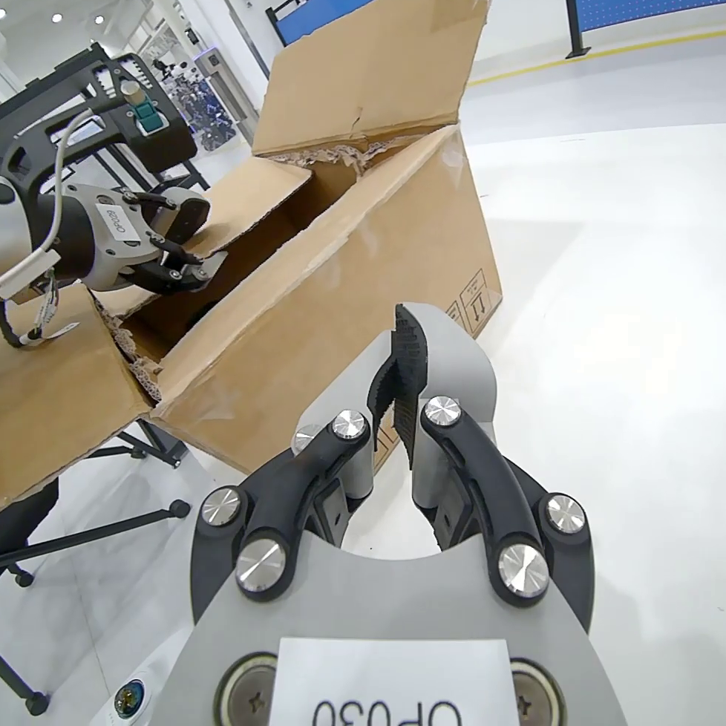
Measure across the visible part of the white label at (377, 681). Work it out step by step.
Physical span: about 3.2 cm
Opposite edges: (275, 681), (511, 681)
Apparent span = 511 - 275 = 236 px
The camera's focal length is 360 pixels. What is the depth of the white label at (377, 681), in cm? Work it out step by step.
Distance = focal length * physical span / apparent span = 360 * 3.2 / 236 = 4.9 cm
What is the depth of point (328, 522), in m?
0.080
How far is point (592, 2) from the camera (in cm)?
202.0
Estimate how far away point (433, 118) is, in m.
0.236
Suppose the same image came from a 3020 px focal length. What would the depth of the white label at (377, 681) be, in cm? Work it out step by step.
Distance = focal length * physical span / apparent span = 3020 * 3.2 / 236 = 40.9 cm
